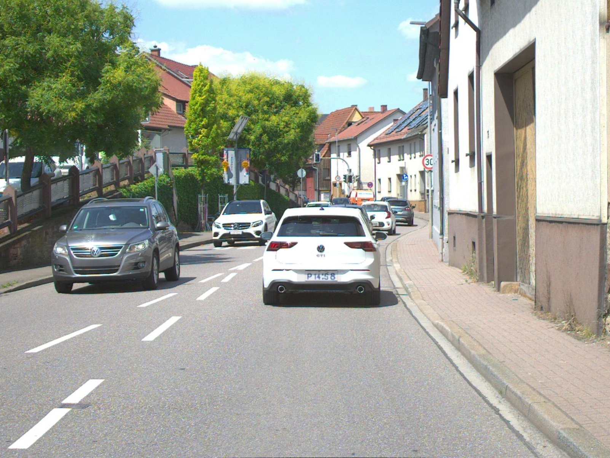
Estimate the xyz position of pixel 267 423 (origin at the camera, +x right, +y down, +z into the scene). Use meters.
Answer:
(-0.26, 1.34, 9.07)

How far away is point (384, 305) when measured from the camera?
61.4 ft

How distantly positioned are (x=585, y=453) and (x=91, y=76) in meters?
26.1

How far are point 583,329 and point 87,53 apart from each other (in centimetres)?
2051

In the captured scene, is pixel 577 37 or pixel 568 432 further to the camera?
pixel 577 37

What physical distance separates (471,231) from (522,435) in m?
18.6

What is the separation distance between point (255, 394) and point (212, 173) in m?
50.1

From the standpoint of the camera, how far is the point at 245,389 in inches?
419

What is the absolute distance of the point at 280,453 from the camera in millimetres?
7993

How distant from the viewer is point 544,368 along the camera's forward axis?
35.9 feet

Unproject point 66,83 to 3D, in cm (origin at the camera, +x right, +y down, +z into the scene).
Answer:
(-567, -342, 3104)

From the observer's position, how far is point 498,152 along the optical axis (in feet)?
71.1

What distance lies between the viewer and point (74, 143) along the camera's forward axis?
32.1 meters

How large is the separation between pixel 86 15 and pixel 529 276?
15.5m

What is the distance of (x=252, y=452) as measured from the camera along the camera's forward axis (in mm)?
7974

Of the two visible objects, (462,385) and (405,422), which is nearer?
(405,422)

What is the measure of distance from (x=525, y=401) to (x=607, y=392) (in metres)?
0.59

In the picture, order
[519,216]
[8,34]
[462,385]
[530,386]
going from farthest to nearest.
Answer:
[8,34] > [519,216] > [462,385] > [530,386]

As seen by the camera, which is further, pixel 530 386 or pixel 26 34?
pixel 26 34

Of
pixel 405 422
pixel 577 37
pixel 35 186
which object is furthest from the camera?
pixel 35 186

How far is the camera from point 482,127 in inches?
975

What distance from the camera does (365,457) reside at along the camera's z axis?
7.87 m

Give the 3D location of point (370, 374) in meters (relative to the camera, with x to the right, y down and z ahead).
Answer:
(0.58, 1.28, 11.57)
